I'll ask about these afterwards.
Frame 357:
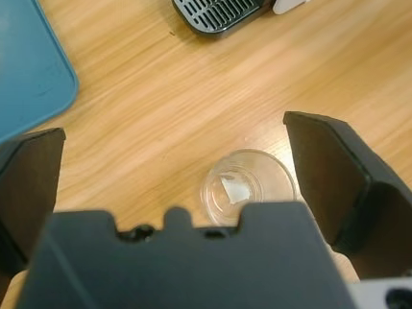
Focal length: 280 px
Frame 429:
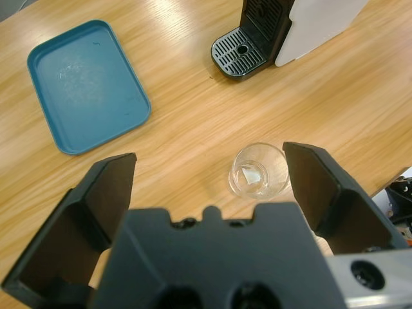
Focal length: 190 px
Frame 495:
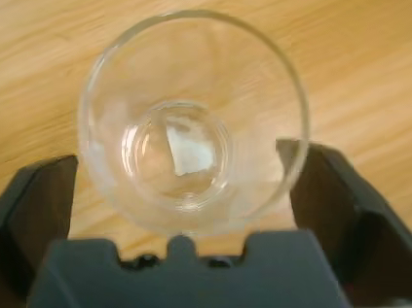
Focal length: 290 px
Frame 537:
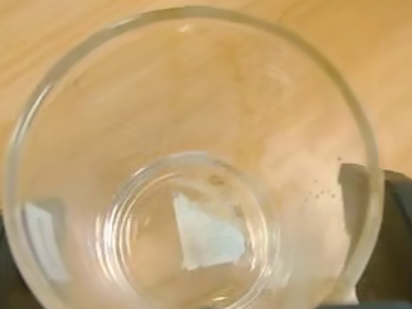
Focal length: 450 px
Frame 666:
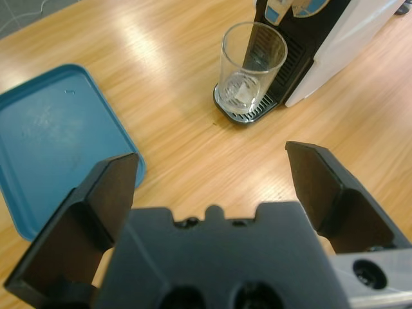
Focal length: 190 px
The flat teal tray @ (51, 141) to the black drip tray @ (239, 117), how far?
0.271 m

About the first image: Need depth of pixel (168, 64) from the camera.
0.324 m

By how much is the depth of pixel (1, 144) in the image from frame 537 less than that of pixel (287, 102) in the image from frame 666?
0.101 m

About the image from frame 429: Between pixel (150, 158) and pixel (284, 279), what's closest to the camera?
pixel (284, 279)

